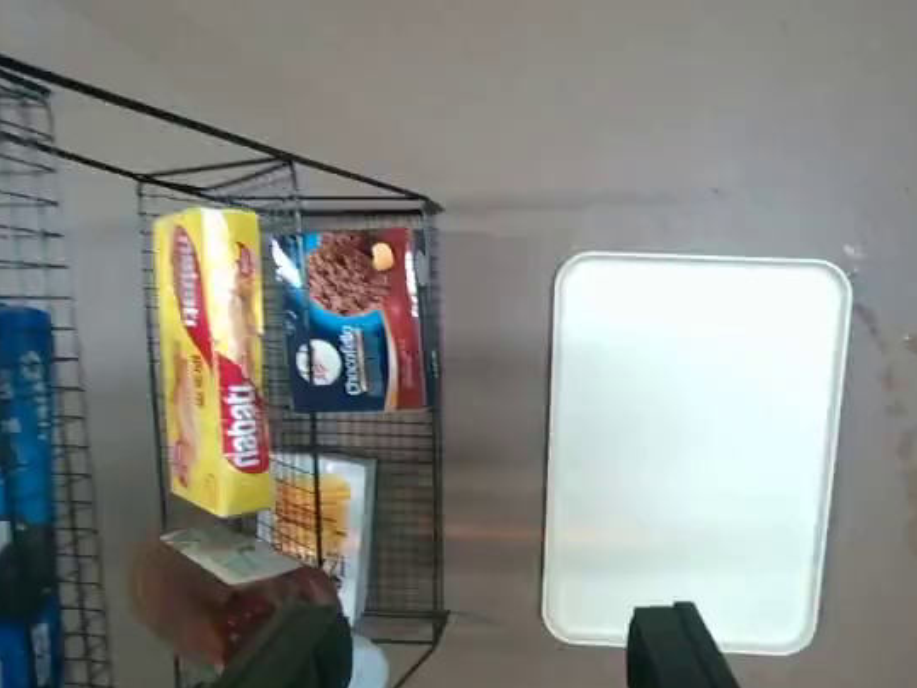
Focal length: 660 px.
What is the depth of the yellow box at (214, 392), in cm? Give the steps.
Physical size ≈ 19.4 cm
Edges: (205, 208), (221, 515)
Apparent size = √((221 − 205)² + (515 − 208)²) = 307 px
Distance = focal length × physical size / apparent size = 660 × 19.4 / 307 = 41.7 cm
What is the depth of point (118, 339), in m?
0.641
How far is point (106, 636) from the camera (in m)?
0.690
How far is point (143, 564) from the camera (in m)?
0.437
